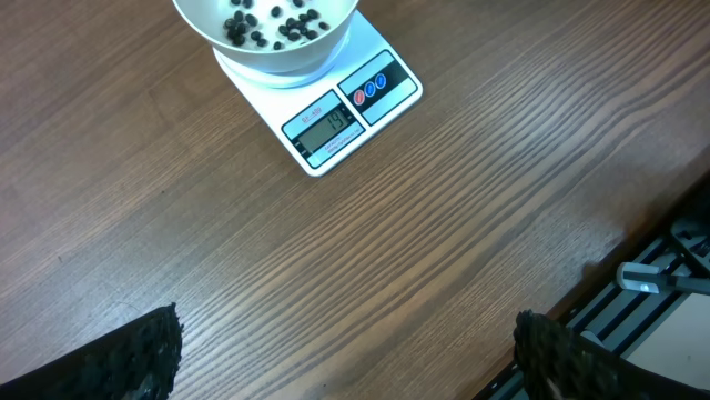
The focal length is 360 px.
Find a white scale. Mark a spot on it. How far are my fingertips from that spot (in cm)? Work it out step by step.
Where the fingertips would meet: at (352, 329), depth ≈ 9.5 cm
White scale: at (326, 109), depth ≈ 36.2 cm
Ahead = object depth − fingertip depth = 36.2 − 9.5 = 26.7 cm
Right of the fingertips ≈ -2.9 cm
Down from the fingertips ≈ -12.6 cm
Total distance = √(ahead² + right² + down²) = √(26.7² + (-2.9)² + (-12.6)²) = 29.7 cm
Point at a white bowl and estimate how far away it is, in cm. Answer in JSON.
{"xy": [304, 53], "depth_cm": 30.0}
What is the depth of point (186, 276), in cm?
35.2
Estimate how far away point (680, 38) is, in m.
0.41
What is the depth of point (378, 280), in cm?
35.8
